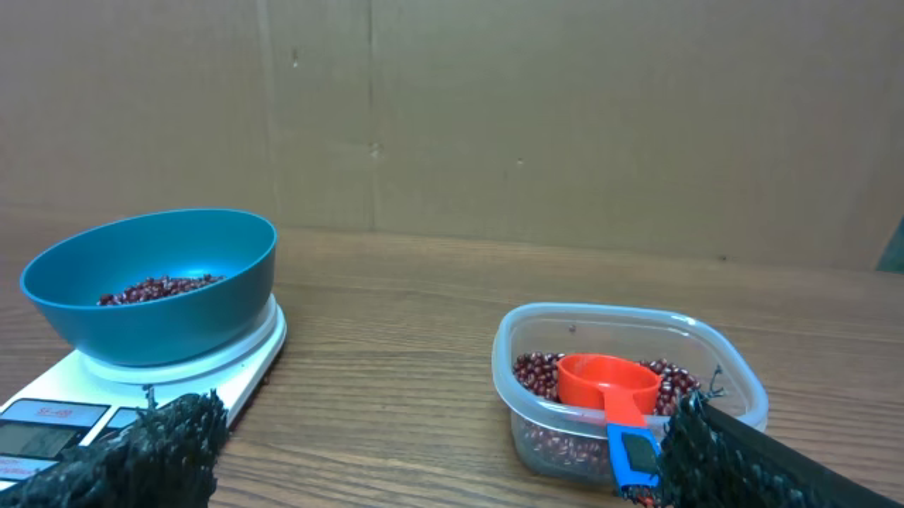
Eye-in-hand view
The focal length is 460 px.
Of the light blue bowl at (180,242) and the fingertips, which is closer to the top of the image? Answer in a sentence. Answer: The light blue bowl at (180,242) is nearer the top of the image than the fingertips.
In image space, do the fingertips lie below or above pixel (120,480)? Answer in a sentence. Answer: In the image, the fingertips are above pixel (120,480).
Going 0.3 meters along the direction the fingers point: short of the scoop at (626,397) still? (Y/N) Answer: N
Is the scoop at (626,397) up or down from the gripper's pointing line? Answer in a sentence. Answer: For pointing at the scoop at (626,397), the required vertical shift in gripper coordinates is down.
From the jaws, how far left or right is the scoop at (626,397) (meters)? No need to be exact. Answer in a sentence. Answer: Seen from the wrist camera, the scoop at (626,397) is offset from the fingertips by 0.10 meters right.
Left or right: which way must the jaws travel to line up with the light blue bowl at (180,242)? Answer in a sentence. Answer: Measured against the claw, the light blue bowl lies left.
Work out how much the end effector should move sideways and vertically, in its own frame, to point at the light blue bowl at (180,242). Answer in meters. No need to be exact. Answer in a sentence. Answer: To center the light blue bowl at (180,242) on the tool axis, the gripper moves 0.25 meters left and 0.09 meters down.
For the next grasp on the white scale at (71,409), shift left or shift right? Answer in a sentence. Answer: To bring the tool in line with the white scale, nudge it left.
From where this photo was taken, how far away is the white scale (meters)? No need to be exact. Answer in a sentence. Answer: The white scale sits 0.31 meters from the camera.
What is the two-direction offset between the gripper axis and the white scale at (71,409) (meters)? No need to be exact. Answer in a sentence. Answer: The sideways and vertical offset from the gripper's axis to the white scale at (71,409) is 0.26 meters left and 0.15 meters down.
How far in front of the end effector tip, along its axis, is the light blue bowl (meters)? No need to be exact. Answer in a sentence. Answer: Counting only the direction the gripper points, the light blue bowl is ahead of the jaw tips by 0.31 meters.
